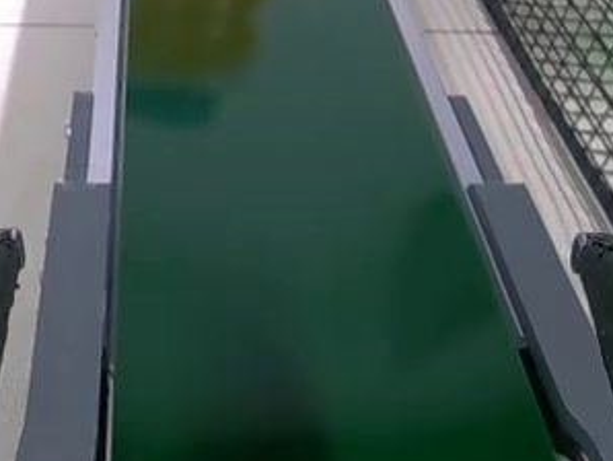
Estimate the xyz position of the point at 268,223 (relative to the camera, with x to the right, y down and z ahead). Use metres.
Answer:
(-0.009, -0.002, 0.182)

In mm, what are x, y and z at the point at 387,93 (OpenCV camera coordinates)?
(21, -37, 222)

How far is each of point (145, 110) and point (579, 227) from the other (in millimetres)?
166

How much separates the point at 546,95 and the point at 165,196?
0.215m

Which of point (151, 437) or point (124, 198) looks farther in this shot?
point (124, 198)

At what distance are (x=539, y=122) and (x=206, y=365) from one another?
0.228 meters

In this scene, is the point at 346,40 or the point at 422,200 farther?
the point at 346,40

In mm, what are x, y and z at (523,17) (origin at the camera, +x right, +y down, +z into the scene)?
(103, -102, 397)

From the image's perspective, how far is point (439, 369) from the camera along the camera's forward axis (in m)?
0.160

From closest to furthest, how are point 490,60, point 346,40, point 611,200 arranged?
point 346,40 → point 611,200 → point 490,60

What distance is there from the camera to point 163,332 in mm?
158

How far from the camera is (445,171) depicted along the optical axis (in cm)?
20.1

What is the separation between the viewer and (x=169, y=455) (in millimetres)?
142

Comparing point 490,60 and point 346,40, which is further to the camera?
point 490,60

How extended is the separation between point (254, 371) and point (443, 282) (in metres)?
0.046

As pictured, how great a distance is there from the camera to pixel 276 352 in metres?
0.159

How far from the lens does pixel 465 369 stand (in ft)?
0.528

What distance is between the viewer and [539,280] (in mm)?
174

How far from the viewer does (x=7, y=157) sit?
0.942 ft

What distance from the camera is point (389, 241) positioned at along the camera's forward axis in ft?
0.599

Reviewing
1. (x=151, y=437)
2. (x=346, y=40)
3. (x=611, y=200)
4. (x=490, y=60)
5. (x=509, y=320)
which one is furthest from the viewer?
(x=490, y=60)

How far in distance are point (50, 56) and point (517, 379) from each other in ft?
0.805

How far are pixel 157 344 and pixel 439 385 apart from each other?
0.054 m
